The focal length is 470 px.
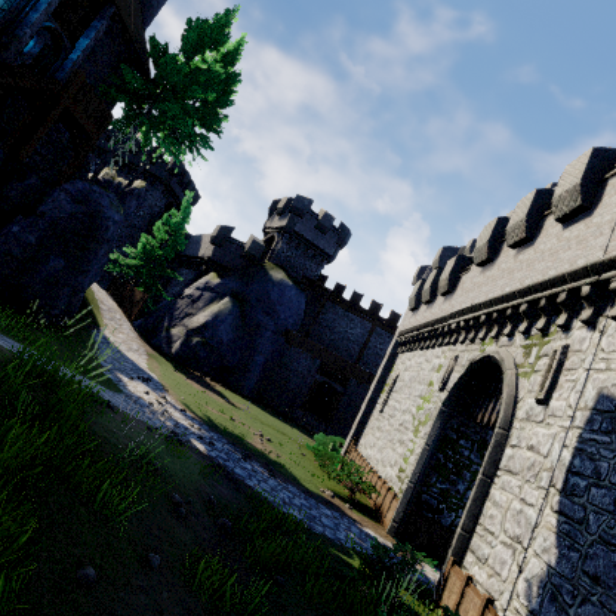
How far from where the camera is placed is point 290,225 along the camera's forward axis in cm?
4221

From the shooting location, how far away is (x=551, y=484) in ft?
33.1

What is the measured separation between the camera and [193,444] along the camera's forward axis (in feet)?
46.9

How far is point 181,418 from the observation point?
16.9m

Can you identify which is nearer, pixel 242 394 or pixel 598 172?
pixel 598 172

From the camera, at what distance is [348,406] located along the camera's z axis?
37.8 metres

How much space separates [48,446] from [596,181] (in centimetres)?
1357

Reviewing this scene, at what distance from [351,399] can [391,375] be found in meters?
9.22

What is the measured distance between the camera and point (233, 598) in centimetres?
722

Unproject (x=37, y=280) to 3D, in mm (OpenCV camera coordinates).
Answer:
(-11235, -1195, 19320)

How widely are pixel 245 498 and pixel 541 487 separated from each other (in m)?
6.42

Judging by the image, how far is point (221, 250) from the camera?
136 ft

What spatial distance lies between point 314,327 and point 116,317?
20470 mm

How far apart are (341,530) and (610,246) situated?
1010cm

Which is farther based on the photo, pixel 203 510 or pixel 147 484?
pixel 203 510

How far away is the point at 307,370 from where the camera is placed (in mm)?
37993

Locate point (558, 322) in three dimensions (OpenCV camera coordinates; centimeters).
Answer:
(621, 28, 1213)

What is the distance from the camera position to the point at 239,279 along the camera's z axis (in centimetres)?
3935

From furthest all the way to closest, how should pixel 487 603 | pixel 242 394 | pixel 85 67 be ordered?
1. pixel 242 394
2. pixel 85 67
3. pixel 487 603

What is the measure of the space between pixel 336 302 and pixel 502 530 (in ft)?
115

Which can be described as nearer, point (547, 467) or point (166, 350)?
point (547, 467)

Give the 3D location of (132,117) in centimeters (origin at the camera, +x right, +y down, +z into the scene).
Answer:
(-860, -931, 2184)

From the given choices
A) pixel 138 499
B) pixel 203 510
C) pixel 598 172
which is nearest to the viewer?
pixel 138 499
